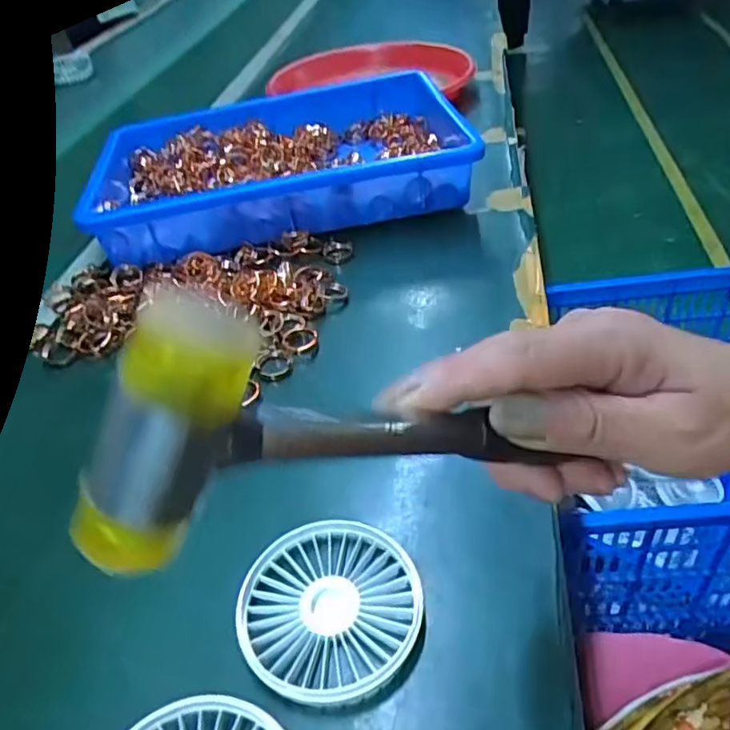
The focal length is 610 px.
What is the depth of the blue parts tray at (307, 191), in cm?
62.4
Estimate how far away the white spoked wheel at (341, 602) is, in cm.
29.8
